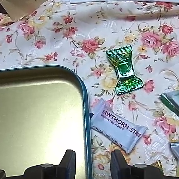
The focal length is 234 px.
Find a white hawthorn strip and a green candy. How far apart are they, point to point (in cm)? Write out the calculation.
White hawthorn strip: at (119, 130), depth ≈ 25.1 cm
Green candy: at (124, 70), depth ≈ 27.4 cm
Gap across the image ≈ 6.8 cm
Depth gap = 27.4 - 25.1 = 2.3 cm
Total distance = √(gap across the image² + depth gap²) = √(6.8² + 2.3²) = 7.2 cm
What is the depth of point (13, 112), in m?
0.284
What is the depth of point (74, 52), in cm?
30.7
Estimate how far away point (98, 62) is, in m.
0.297
